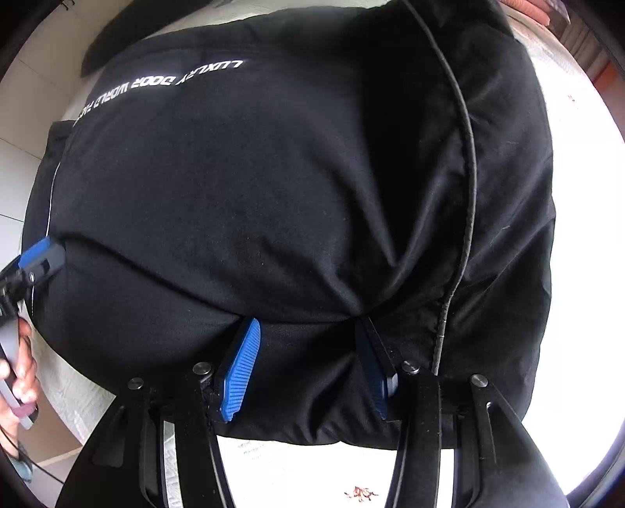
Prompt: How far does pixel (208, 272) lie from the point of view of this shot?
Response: 0.108 meters

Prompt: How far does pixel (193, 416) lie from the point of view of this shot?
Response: 0.050 meters

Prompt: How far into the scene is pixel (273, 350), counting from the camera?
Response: 0.119 meters

